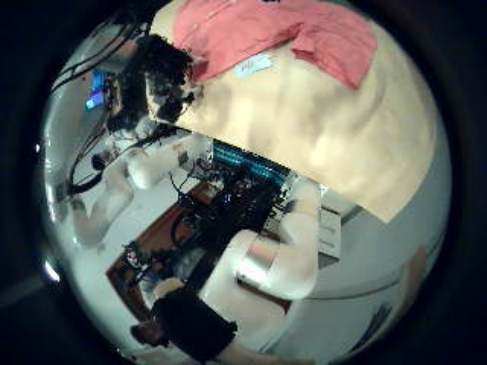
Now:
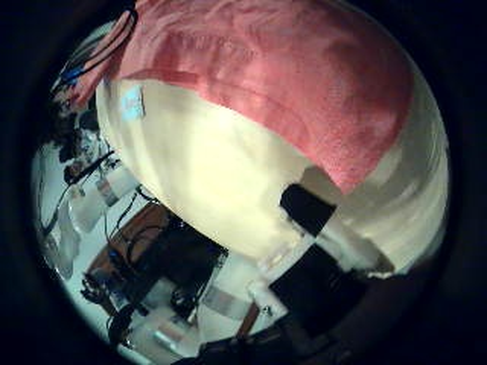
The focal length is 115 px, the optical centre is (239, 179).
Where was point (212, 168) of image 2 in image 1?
[302, 100]
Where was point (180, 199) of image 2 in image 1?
[271, 130]
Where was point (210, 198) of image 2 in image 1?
[298, 118]
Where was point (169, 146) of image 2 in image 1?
[277, 94]
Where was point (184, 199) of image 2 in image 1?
[276, 128]
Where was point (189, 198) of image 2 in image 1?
[281, 125]
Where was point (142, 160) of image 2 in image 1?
[240, 111]
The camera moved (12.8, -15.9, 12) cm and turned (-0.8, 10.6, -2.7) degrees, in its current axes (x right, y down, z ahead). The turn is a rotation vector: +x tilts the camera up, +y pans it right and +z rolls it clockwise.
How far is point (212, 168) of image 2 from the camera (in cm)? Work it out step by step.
Match in image 1: (302, 100)
Lens distortion: too large to triangulate
Depth ≈ 9.8 cm
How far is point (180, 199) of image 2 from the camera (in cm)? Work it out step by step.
Match in image 1: (271, 130)
Lens distortion: too large to triangulate
Depth ≈ 16.7 cm
